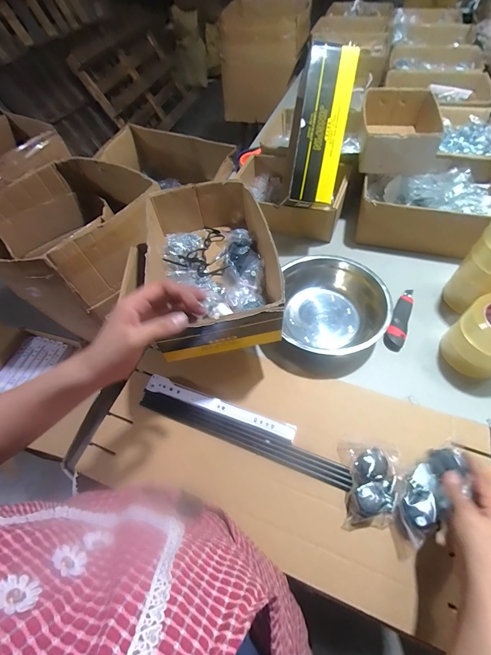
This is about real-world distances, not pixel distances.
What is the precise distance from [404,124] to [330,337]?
2.220ft

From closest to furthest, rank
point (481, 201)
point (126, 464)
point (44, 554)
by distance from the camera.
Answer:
point (44, 554) → point (126, 464) → point (481, 201)

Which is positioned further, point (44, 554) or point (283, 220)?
point (283, 220)

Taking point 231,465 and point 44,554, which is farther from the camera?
point 231,465

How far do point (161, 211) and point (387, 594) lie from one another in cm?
76.9

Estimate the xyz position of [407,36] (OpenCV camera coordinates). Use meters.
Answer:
(0.696, -1.249, 1.251)

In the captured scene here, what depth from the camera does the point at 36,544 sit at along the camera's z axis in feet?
0.74

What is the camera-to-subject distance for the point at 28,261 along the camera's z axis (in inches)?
24.48

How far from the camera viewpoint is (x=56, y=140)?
0.89m

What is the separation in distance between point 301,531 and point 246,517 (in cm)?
9.0

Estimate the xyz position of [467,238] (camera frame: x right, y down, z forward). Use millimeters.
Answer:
(510, -205, 670)

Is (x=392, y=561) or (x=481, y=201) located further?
(x=481, y=201)

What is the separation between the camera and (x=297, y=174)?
2.091ft

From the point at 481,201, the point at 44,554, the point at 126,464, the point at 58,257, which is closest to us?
the point at 44,554

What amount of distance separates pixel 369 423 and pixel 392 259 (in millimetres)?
425

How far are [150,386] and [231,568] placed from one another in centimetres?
38.0

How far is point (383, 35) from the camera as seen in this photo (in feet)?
4.07

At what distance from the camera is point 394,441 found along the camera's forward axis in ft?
1.61

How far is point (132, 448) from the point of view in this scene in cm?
54.5

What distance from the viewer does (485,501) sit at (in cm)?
38.0

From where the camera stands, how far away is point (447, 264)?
27.33 inches

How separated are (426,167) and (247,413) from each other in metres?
0.70

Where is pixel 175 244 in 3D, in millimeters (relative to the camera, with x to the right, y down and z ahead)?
(-153, -182, 641)
